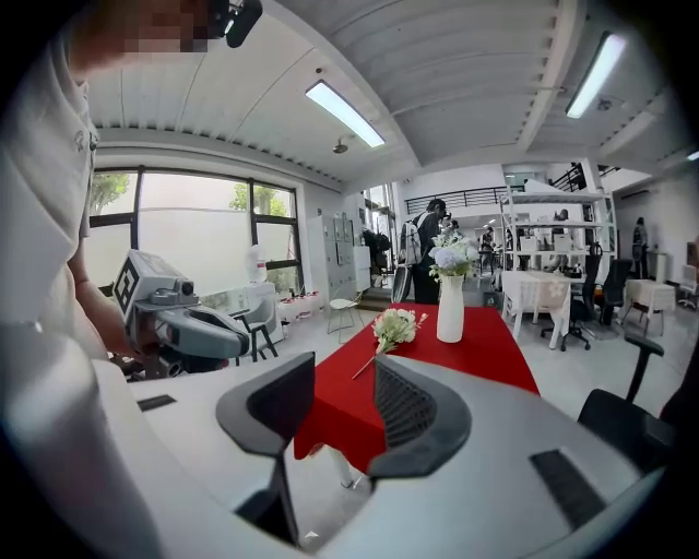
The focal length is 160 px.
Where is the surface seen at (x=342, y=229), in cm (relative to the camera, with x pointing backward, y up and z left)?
(-328.3, 92.9, 7.5)

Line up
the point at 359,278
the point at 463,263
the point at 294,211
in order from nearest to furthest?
the point at 463,263 → the point at 294,211 → the point at 359,278

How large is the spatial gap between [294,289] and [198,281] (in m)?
1.804

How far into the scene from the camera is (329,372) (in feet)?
1.471

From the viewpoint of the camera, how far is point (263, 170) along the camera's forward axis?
2.261m

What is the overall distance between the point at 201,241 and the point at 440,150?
13.614ft

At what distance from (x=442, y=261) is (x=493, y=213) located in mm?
8887

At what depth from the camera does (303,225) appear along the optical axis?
311.6cm

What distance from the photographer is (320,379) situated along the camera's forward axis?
1.383 feet

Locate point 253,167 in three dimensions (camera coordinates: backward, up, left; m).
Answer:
(-2.112, 1.683, 1.433)

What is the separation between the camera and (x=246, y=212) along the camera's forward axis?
2.432 metres

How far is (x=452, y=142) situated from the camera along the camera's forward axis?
6.571 feet

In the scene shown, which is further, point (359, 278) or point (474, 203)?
point (474, 203)

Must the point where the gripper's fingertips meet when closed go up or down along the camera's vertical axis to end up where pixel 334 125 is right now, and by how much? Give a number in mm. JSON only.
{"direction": "up", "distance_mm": 2065}

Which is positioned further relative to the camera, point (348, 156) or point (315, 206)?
point (315, 206)

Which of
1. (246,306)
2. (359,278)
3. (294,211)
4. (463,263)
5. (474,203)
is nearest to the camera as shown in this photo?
(463,263)

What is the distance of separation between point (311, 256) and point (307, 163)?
176.6 centimetres

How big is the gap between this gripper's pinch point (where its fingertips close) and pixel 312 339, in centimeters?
237.6

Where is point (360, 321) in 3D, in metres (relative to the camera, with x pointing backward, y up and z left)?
(-2.736, -0.781, -0.252)

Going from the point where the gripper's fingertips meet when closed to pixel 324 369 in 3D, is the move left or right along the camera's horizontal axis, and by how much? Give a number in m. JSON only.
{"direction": "left", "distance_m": 0.058}

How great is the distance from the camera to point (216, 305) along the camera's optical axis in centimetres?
216.2

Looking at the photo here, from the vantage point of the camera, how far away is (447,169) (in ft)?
8.203

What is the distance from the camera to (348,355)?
1.746 ft

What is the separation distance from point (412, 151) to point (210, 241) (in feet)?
11.090

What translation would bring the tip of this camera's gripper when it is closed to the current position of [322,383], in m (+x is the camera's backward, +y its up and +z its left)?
(-0.297, -0.244, 0.057)

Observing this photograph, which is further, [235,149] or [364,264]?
[364,264]

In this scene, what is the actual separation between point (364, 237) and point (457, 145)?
2.754 meters
